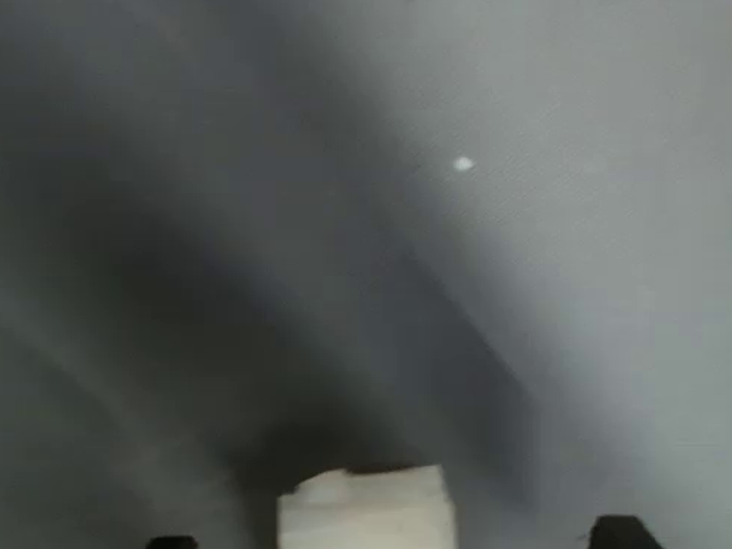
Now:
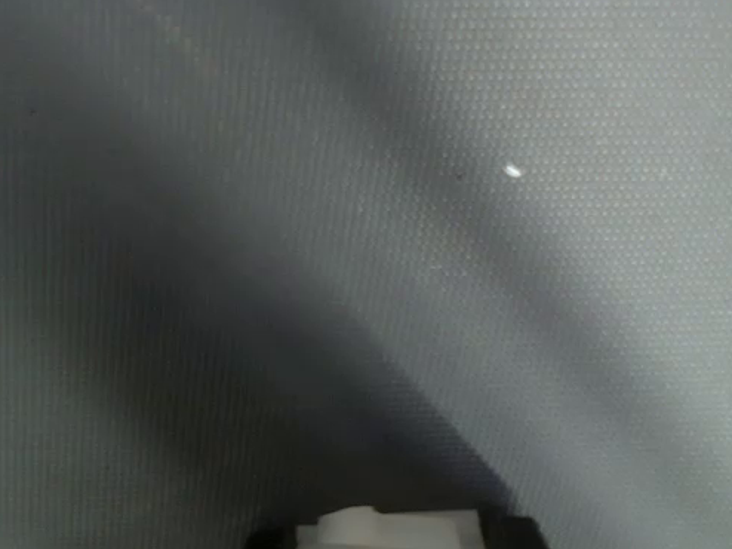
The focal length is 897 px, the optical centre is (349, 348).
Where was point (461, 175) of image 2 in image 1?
[419, 166]
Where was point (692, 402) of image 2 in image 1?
[619, 374]
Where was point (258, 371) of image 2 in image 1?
[235, 339]
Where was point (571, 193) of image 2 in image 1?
[514, 184]
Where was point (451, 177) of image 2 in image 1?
[410, 167]
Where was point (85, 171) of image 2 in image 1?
[83, 153]
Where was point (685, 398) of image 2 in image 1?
[613, 370]
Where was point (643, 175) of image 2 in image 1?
[577, 170]
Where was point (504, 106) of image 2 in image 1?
[457, 105]
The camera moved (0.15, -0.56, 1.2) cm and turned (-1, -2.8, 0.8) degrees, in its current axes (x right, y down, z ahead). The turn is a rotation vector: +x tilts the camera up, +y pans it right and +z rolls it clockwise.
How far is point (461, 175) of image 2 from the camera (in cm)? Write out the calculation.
Same point in image 1: (419, 166)
Lens distortion: small
Without the rotation = (419, 166) rotated by (1, 2.8, -0.8) degrees = (461, 147)
Parallax in y = 147 - 175 = -28 px
Pixels from centre = 147 - 348 = -201 px
Depth = (focal length × move down - pixels from centre × move ahead) / parallax = (897 × (-0.56) - (-201) × 1.2) / (-28) = (-502.32 - (-241.2)) / (-28) = -261.12 / (-28) = 9.3 cm
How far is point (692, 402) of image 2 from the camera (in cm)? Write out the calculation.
Same point in image 1: (619, 374)
Lens distortion: small
Without the rotation = (619, 374) rotated by (1, 2.8, -0.8) degrees = (668, 354)
Parallax in y = 354 - 402 = -48 px
Pixels from centre = 354 - 348 = 6 px
Depth = (focal length × move down - pixels from centre × move ahead) / parallax = (897 × (-0.56) - 6 × 1.2) / (-48) = (-502.32 - 7.2) / (-48) = -509.52 / (-48) = 10.6 cm
